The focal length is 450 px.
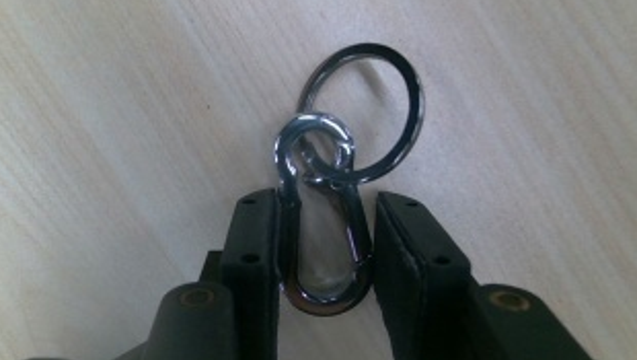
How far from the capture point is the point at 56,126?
0.338 ft

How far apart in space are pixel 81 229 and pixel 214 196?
0.034 metres

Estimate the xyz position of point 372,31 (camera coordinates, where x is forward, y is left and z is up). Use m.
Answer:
(0.106, -0.012, 0.034)

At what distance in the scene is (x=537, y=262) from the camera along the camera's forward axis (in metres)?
0.115

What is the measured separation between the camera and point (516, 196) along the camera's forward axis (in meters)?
0.113

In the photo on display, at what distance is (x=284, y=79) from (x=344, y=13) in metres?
0.020

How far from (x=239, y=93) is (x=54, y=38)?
0.147ft

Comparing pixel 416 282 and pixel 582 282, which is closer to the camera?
pixel 416 282

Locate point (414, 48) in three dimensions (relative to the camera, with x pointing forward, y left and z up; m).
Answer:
(0.107, -0.022, 0.030)

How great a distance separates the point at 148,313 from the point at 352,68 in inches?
3.12

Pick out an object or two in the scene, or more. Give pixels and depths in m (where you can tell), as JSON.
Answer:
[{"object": "key ring", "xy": [364, 110]}, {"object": "snap hook", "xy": [323, 227], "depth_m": 0.092}]

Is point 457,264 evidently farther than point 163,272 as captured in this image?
No

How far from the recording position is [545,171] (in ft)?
0.369

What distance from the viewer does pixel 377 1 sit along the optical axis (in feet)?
0.344

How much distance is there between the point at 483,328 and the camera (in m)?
0.065

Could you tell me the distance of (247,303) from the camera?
72 mm

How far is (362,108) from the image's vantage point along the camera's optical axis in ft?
0.353
